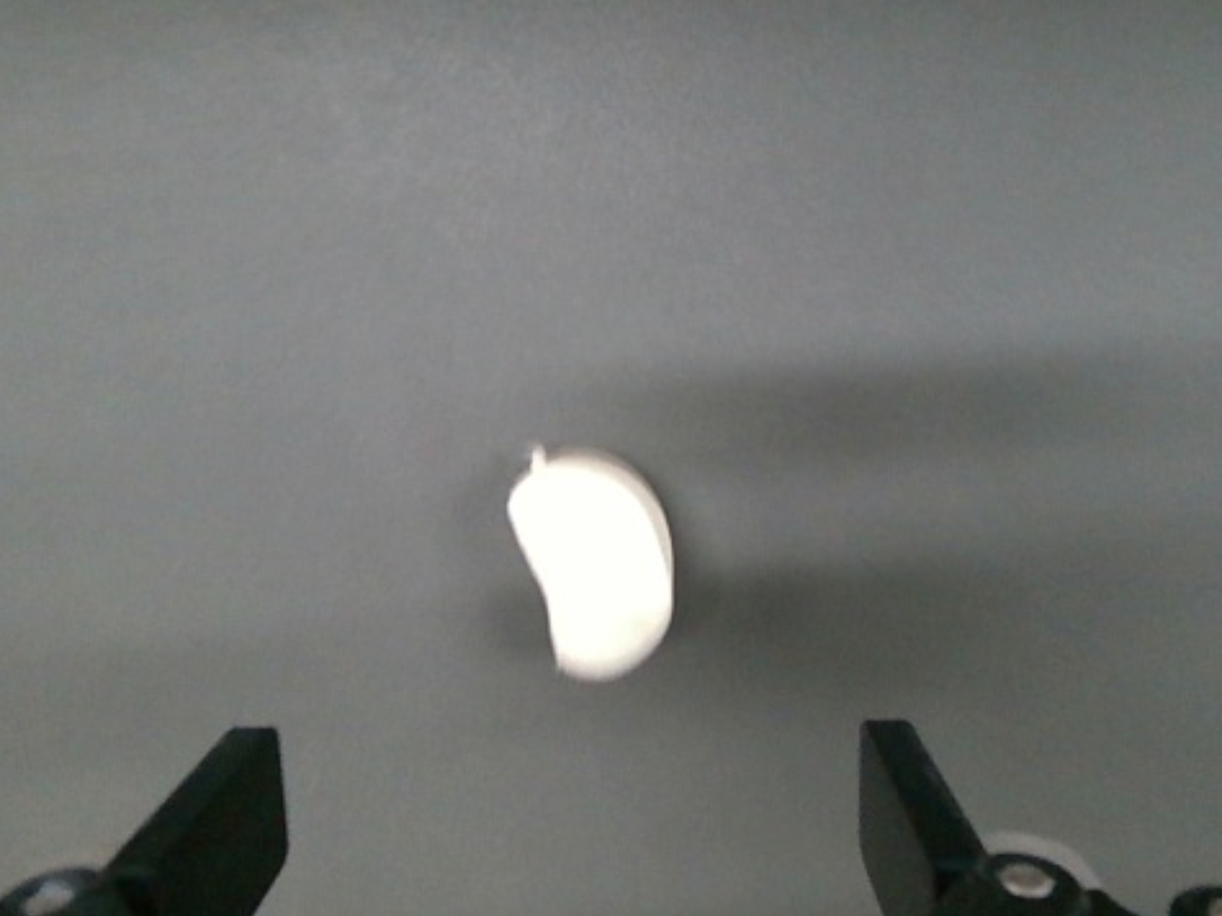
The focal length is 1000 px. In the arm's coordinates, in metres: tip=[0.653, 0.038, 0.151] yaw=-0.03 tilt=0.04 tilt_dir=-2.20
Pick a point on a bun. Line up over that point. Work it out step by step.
Bun: at (598, 564)
Where the gripper would land: (614, 569)
Gap right in the picture ≈ -0.005 m
Gap up in the picture ≈ 0.002 m
Picture right, in the arm's axes = (cos(yaw), sin(yaw)) = (cos(-0.03), sin(-0.03)) = (1.000, -0.030)
Picture up, in the arm's axes = (-sin(yaw), cos(yaw)) = (0.030, 1.000)
Move = gap right × picture right + gap up × picture up = -0.005 × (1.000, -0.030) + 0.002 × (0.030, 1.000) = (-0.005, 0.002) m
Target = tip + move = (0.653, 0.038) + (-0.005, 0.002) = (0.648, 0.040) m
Distance to move = √((-0.005)² + 0.002²) = 0.005 m
Lined up before moving (within 0.02 m)? 0.005 < 0.02, so yes
